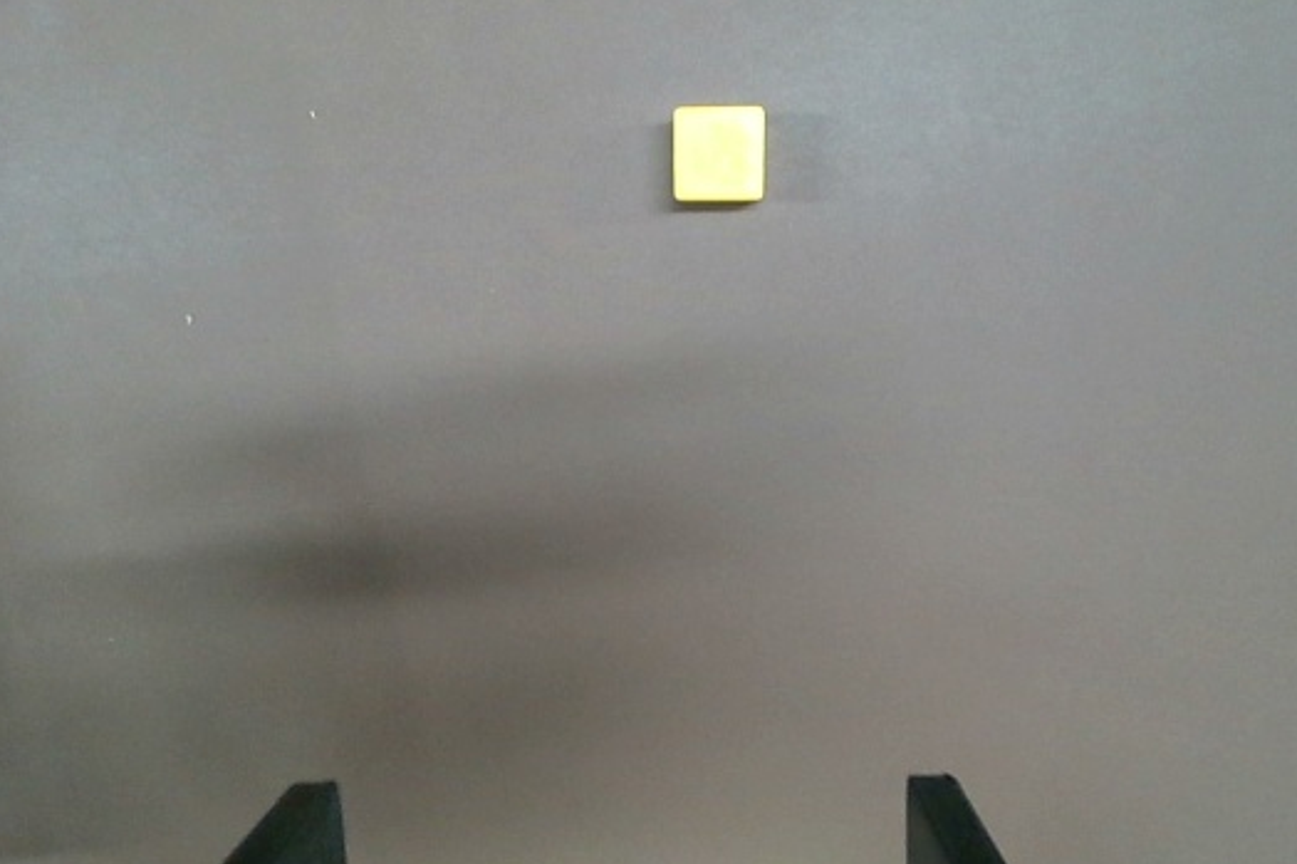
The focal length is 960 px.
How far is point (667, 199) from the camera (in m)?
0.580
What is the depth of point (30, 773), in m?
0.695
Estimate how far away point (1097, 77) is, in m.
0.553
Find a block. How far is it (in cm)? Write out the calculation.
Pixel: (719, 157)
Edge pixels: (719, 105), (719, 206)
Apparent size = 206 - 105 = 101 px
Actual size ≈ 5.5 cm
Depth = focal length * actual size / apparent size = 960 * 5.5 / 101 = 52.3 cm
